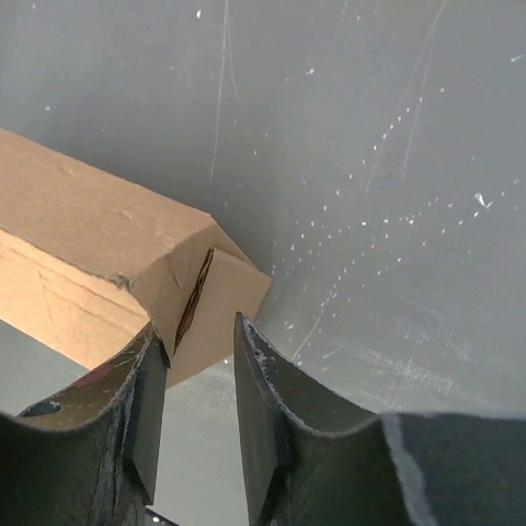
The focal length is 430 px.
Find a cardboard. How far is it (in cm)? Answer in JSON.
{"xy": [72, 252], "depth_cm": 14.8}
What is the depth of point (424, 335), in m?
0.306
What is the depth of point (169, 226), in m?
0.160
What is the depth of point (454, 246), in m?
0.306
